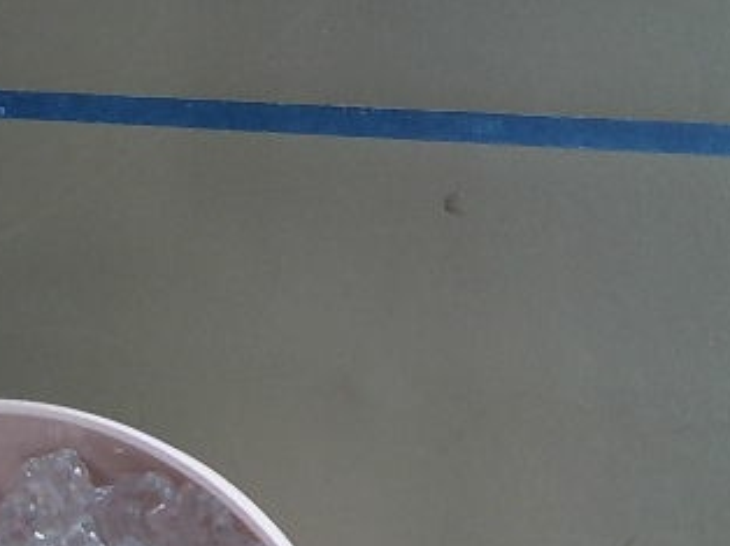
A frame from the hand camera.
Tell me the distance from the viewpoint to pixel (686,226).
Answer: 34.9 centimeters.
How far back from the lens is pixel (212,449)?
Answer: 35.9 centimeters.
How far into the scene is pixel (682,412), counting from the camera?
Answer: 34.6 centimeters.
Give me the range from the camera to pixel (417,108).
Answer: 35.9 centimeters.
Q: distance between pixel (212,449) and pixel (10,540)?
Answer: 7.1 centimeters.
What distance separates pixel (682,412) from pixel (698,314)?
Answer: 3.1 centimeters.
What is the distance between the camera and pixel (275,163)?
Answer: 36.3 centimeters.
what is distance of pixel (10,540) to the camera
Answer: 32.4 centimeters.
